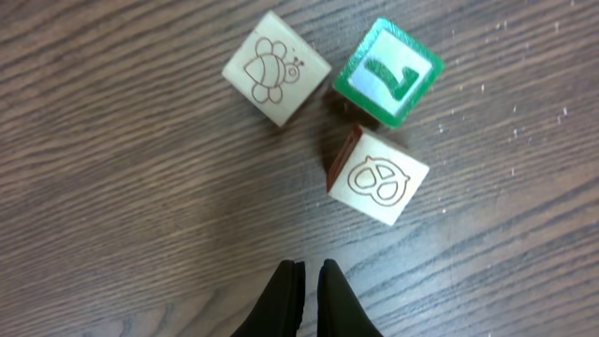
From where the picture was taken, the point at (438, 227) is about 15.6cm away.
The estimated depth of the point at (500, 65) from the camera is 13.4cm.
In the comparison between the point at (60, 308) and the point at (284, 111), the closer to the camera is the point at (284, 111).
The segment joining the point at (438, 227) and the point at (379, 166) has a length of 6.4cm.
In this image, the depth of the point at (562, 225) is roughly 15.2cm.
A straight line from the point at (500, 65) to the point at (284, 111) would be 10.0cm long.
